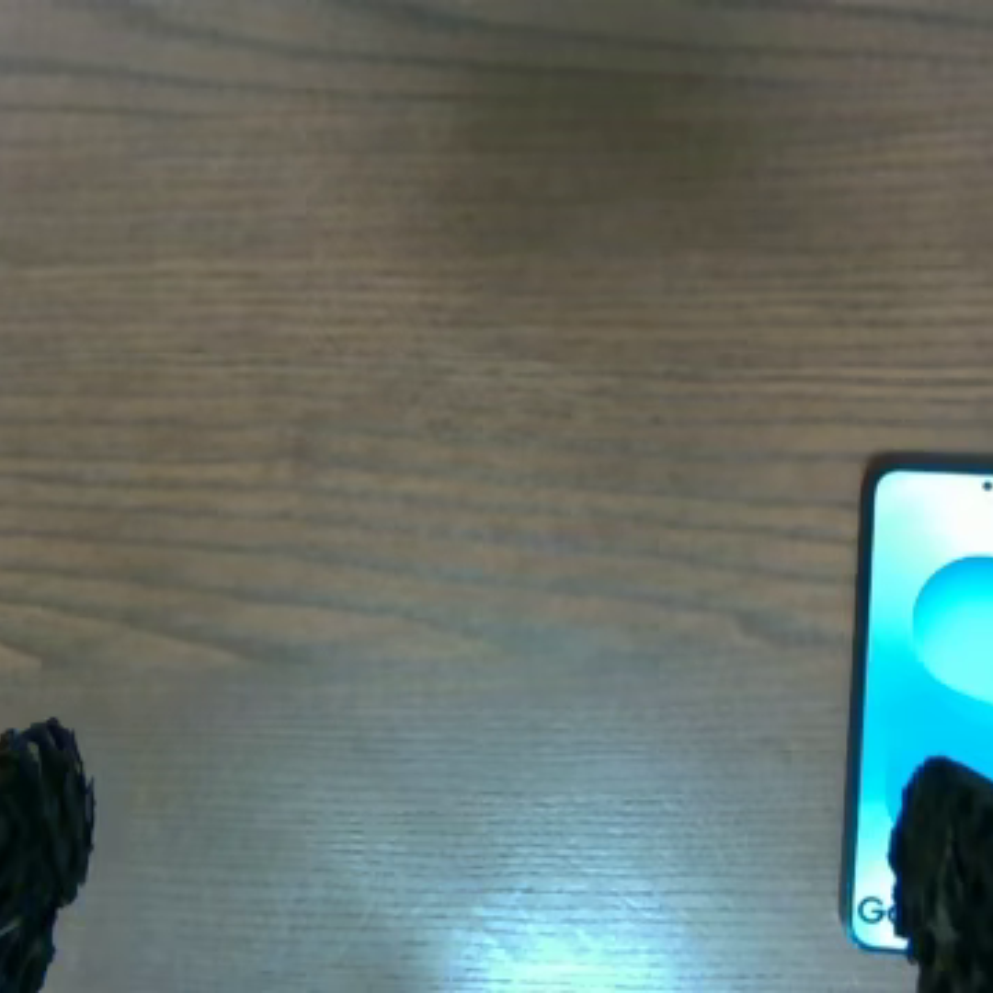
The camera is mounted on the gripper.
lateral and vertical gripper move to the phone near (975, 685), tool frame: 15.8 cm right, then 11.0 cm down
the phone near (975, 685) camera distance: 28.9 cm
